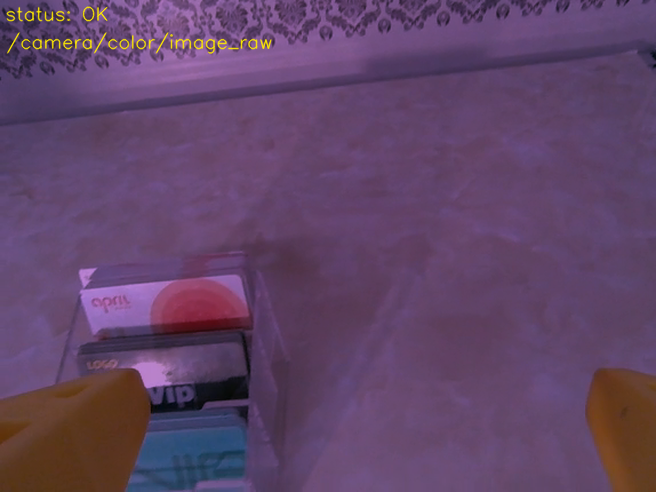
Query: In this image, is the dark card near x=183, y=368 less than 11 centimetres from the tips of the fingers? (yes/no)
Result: No.
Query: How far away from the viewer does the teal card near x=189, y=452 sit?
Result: 20.4 centimetres.
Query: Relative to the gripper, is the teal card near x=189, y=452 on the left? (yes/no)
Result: Yes.
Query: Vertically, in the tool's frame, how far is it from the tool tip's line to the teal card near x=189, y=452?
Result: Down 11.2 centimetres.
